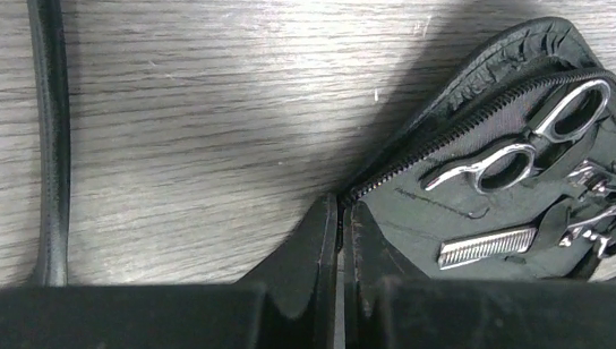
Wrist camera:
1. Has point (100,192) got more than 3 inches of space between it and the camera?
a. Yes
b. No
a
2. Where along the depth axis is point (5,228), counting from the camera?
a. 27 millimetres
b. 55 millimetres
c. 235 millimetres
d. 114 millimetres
d
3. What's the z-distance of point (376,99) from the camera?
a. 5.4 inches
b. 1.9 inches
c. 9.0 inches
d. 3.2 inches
a
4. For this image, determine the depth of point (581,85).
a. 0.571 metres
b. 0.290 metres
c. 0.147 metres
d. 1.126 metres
c
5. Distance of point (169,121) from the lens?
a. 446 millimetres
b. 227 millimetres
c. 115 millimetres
c
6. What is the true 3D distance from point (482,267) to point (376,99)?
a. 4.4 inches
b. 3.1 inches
a
